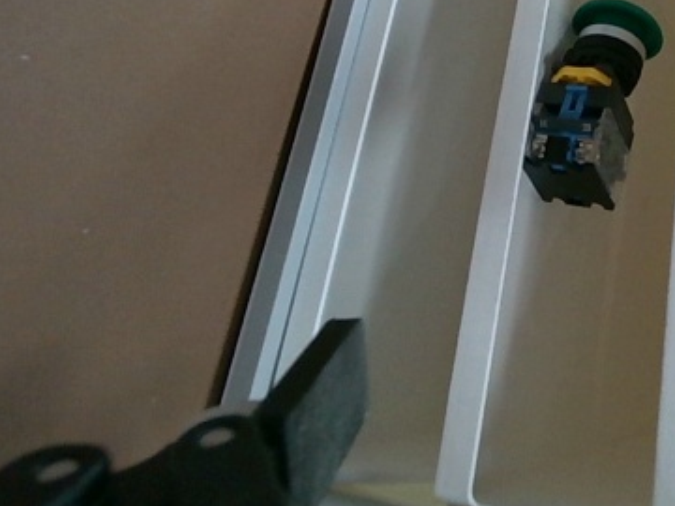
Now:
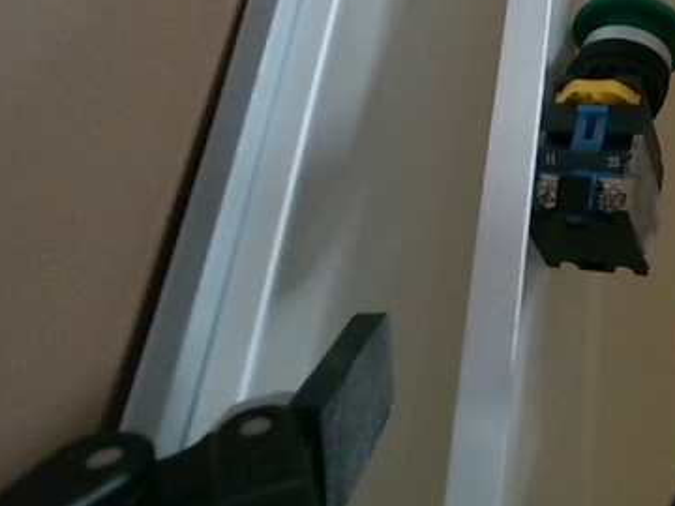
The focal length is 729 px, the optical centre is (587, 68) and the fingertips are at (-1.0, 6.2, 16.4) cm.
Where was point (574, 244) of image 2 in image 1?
[559, 185]
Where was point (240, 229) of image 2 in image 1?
[328, 163]
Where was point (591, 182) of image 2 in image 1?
[570, 141]
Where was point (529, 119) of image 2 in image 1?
[526, 95]
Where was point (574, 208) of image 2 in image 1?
[557, 160]
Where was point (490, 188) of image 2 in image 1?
[497, 143]
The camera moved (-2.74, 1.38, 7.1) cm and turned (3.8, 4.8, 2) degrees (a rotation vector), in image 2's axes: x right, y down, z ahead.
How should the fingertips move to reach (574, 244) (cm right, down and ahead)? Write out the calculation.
Match in image 1: (559, 185)
Lens distortion: small
Corrected for the turn = (559, 185) rotated by (-3.8, -4.8, -2) degrees = (502, 238)
Parallax in x = 502 - 574 = -72 px
Pixels from centre = 502 - 587 = -85 px
Depth = (focal length * move right - pixels from centre * move ahead) / parallax = (729 * (-2.74) - (-85) * 7.1) / (-72) = (-1997.46 - (-603.5)) / (-72) = -1393.96 / (-72) = 19.4 cm
Right of the camera = (x - centre x) * depth / focal length = (574 - 587) * 19.4 / 729 = -0.3 cm
Down from the camera = (y - centre y) * depth / focal length = (244 - 68) * 19.4 / 729 = 4.7 cm
From the fingertips = (right, down, depth) - fingertips = (-0.3, 4.7, 19.4) - (-1.0, 6.2, 16.4) = (0.7, -1.5, 3.0) cm
Between the fingers? no
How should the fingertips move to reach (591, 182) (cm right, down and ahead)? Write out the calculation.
Match in image 1: (570, 141)
Lens distortion: small
Corrected for the turn = (570, 141) rotated by (-3.8, -4.8, -2) degrees = (512, 192)
Parallax in x = 512 - 591 = -79 px
Pixels from centre = 512 - 587 = -75 px
Depth = (focal length * move right - pixels from centre * move ahead) / parallax = (729 * (-2.74) - (-75) * 7.1) / (-79) = (-1997.46 - (-532.5)) / (-79) = -1464.96 / (-79) = 18.5 cm
Right of the camera = (x - centre x) * depth / focal length = (591 - 587) * 18.5 / 729 = 0.1 cm
Down from the camera = (y - centre y) * depth / focal length = (182 - 68) * 18.5 / 729 = 2.9 cm
From the fingertips = (right, down, depth) - fingertips = (0.1, 2.9, 18.5) - (-1.0, 6.2, 16.4) = (1.1, -3.3, 2.1) cm
Between the fingers? no
